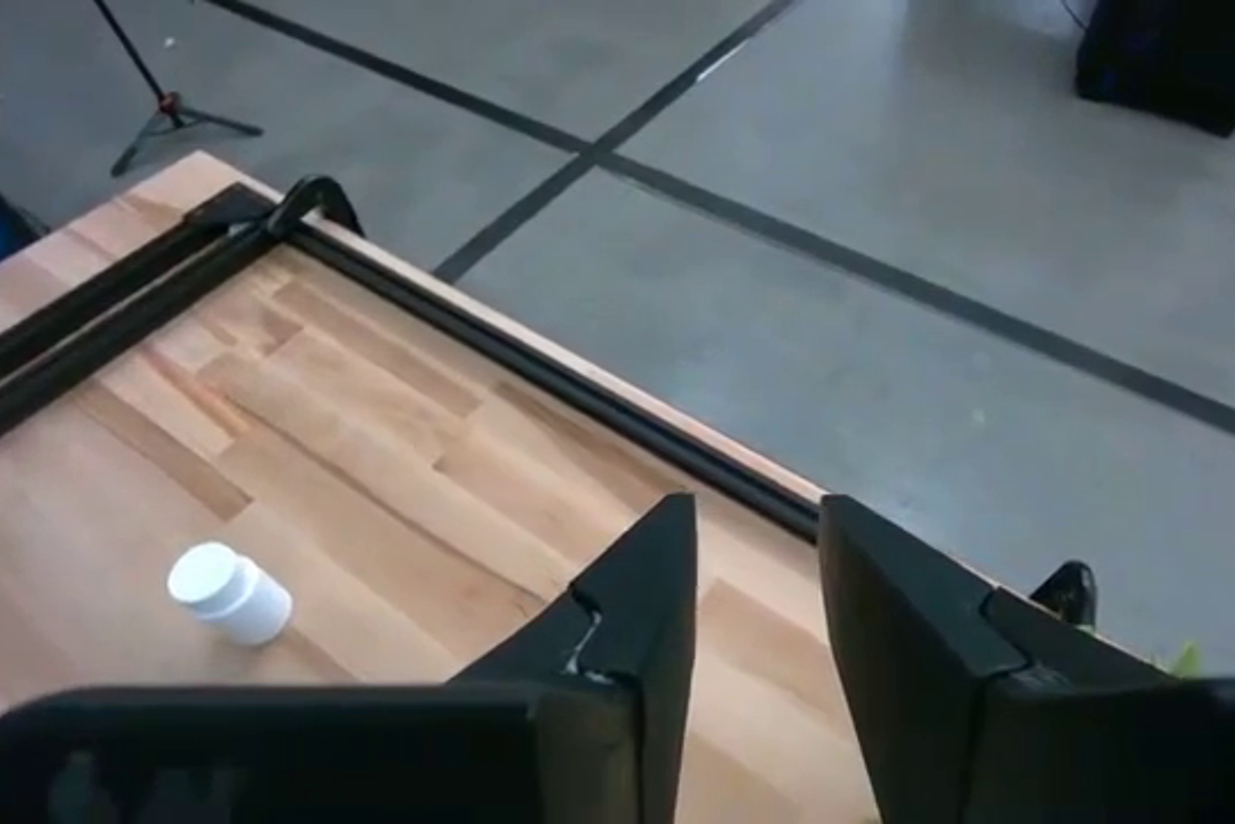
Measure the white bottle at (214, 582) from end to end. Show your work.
Physical size ≈ 7.5 cm
Endpoints: (178, 558), (283, 628)
Apparent size = √((283 − 178)² + (628 − 558)²) = 126 px
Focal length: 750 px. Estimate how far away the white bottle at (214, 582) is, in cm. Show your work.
Depth = focal length × physical size ÷ apparent size = 750 × 7.5 ÷ 126 = 44.6 cm
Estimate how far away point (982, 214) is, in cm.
205.7
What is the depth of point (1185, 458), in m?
1.596
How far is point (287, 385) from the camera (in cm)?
57.9
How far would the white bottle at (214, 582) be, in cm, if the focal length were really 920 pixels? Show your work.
Depth = focal length × physical size ÷ apparent size = 920 × 7.5 ÷ 126 = 54.8 cm
